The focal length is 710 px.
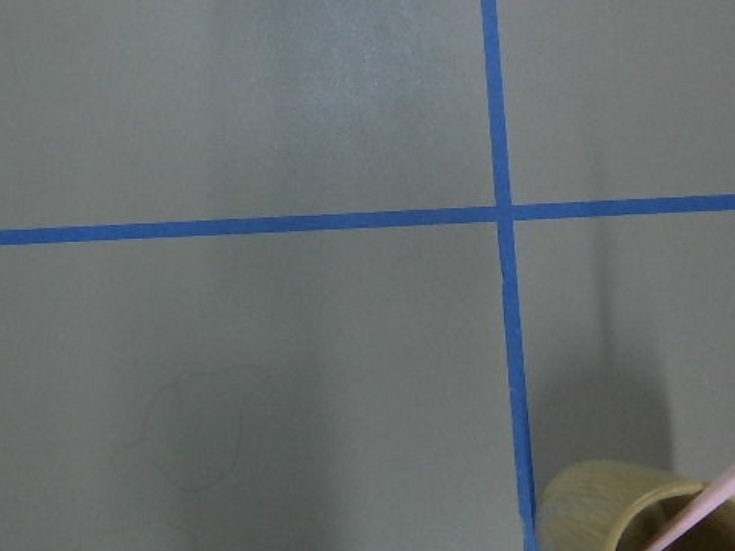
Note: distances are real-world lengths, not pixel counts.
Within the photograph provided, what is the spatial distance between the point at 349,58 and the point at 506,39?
10.3 cm

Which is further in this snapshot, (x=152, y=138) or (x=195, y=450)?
(x=152, y=138)

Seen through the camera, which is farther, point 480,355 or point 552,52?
point 552,52

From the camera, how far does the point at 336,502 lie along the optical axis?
0.422 m

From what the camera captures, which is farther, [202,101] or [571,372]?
[202,101]

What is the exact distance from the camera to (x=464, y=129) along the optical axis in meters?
0.458

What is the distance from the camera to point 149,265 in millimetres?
448

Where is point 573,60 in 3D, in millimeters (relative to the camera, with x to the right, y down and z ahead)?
(134, -140, 465)

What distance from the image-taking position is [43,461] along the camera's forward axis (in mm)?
428

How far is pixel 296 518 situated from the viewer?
1.379 feet

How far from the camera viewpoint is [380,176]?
1.491 ft

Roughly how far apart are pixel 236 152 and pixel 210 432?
0.179 m

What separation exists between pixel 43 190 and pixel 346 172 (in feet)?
0.655

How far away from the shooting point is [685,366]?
43.1 cm

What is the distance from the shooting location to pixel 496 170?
0.454 metres

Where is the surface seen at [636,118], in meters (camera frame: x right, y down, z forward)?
(0.171, -0.100, 0.457)

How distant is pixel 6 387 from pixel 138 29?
0.824ft

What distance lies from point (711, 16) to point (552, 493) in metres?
0.322

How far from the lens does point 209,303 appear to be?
1.453 ft

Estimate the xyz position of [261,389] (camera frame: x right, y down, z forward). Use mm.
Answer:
(-65, 70, 433)

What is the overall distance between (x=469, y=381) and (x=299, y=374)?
0.104 meters
